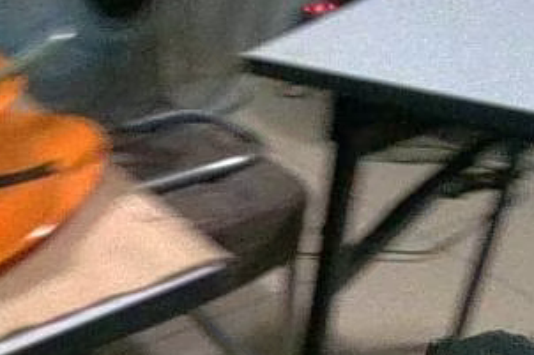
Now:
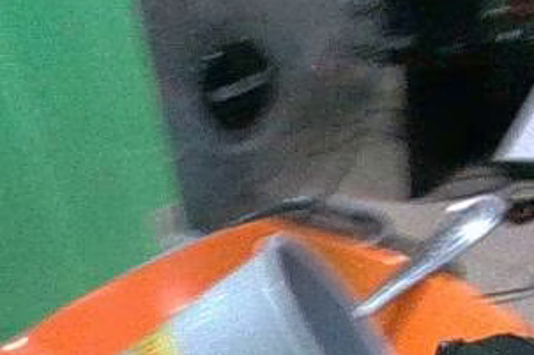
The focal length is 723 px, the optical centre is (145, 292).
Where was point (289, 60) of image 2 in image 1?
out of view
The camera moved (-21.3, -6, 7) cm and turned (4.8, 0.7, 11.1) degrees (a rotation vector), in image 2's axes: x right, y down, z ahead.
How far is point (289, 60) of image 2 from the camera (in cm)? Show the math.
Same point in image 1: out of view, so can't triangulate
Depth ~ 84.3 cm
